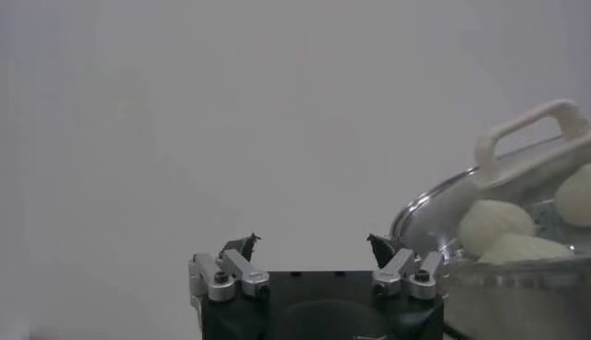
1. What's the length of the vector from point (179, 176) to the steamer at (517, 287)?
54.0 centimetres.
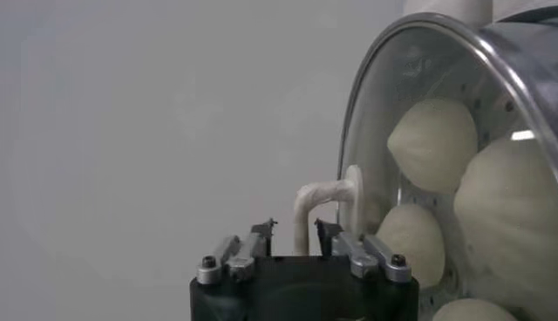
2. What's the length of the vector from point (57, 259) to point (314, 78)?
57.4 centimetres.
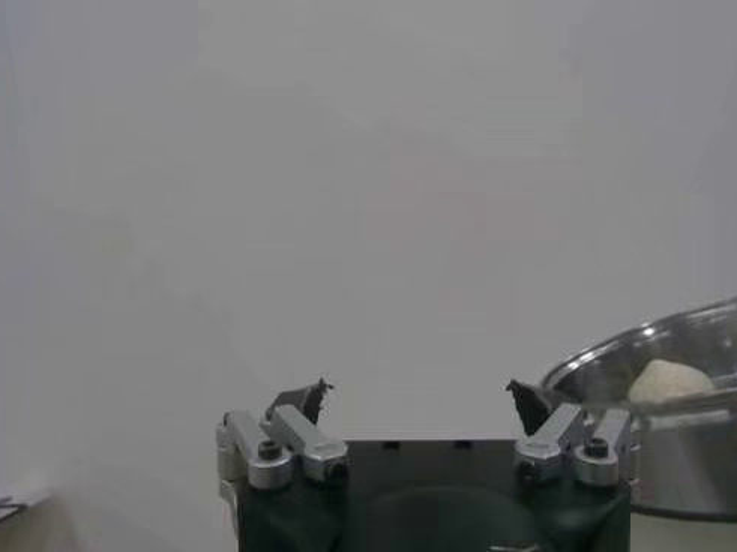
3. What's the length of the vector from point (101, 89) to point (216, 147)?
18.2 centimetres.
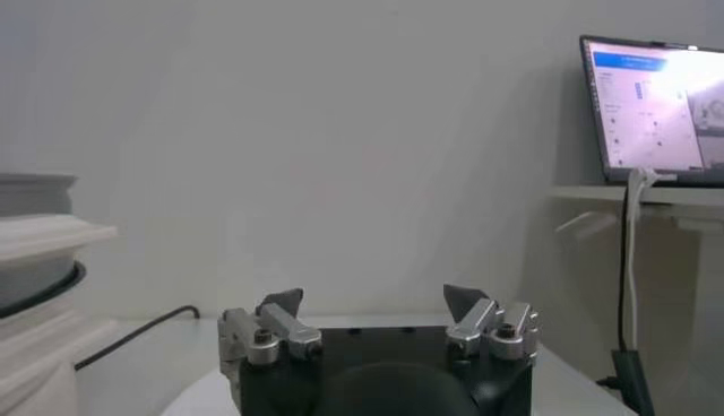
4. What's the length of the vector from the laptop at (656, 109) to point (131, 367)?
84.0 centimetres.
